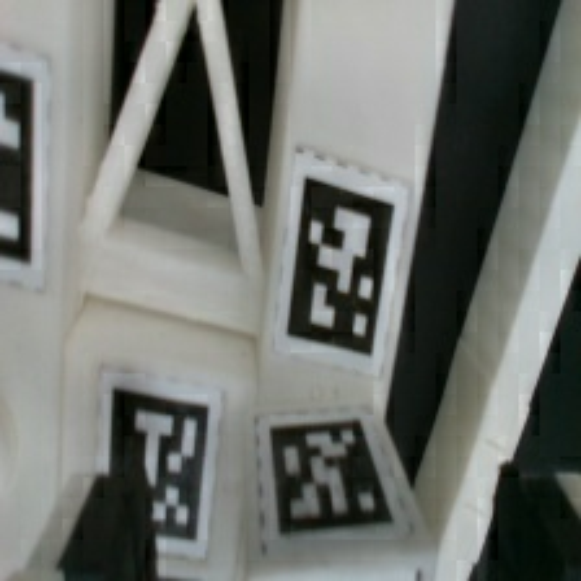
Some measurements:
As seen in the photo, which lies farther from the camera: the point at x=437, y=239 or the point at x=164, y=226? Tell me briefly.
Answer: The point at x=437, y=239, it's more distant.
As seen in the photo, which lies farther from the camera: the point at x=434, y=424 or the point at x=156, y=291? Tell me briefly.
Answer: The point at x=434, y=424, it's more distant.
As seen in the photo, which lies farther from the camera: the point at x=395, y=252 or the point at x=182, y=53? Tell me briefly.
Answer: The point at x=182, y=53, it's more distant.
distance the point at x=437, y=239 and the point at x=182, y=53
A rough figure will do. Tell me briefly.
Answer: It's about 12 centimeters.
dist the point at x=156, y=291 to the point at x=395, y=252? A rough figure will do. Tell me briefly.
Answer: ~5 centimeters
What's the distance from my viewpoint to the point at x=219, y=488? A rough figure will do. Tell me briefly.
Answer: Its depth is about 10 centimeters.
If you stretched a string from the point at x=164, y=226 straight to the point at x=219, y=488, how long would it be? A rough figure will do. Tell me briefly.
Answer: About 4 centimeters apart.
